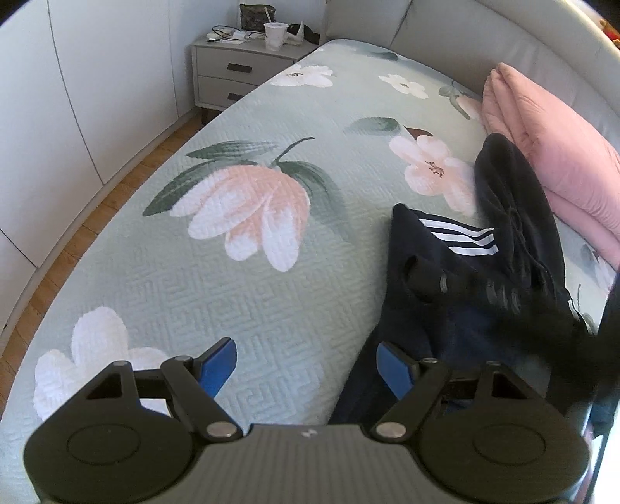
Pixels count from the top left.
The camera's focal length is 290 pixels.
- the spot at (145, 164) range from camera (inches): 42.4
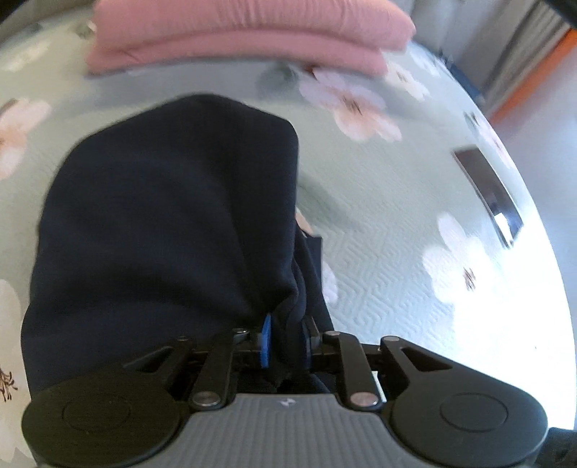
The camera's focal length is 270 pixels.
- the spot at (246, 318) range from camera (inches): 6.2
